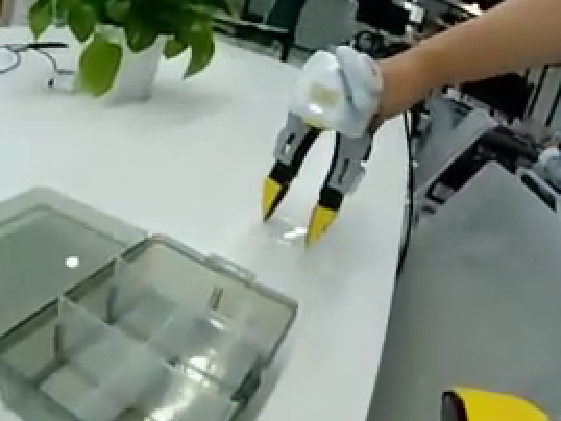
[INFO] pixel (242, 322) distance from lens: 0.30 meters.
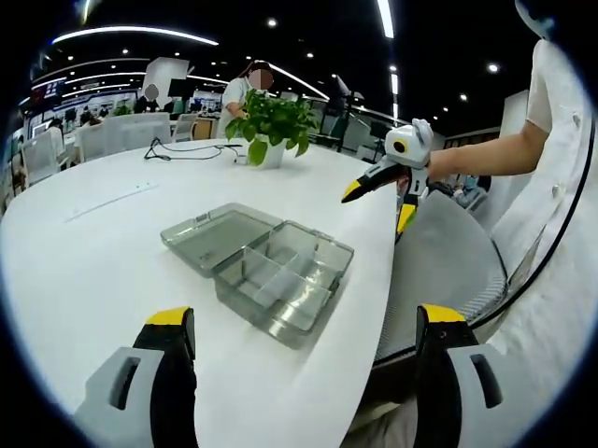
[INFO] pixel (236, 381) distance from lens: 0.13 meters.
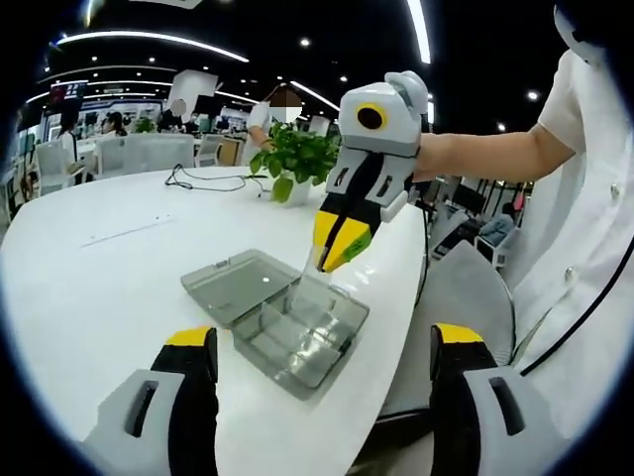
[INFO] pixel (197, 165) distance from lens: 2.27 meters.
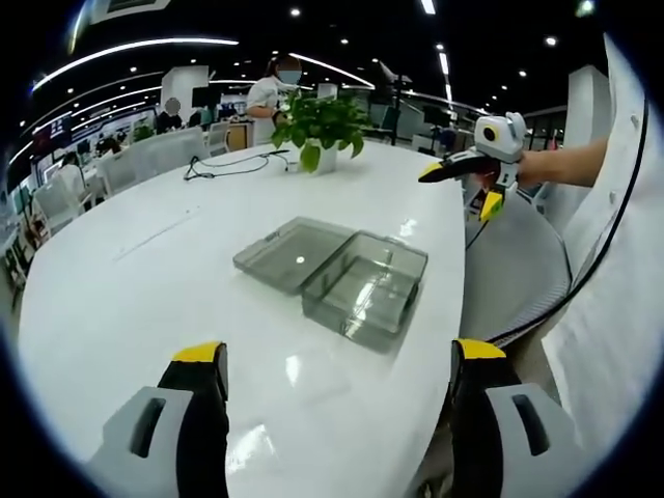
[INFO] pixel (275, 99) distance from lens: 1.31 meters.
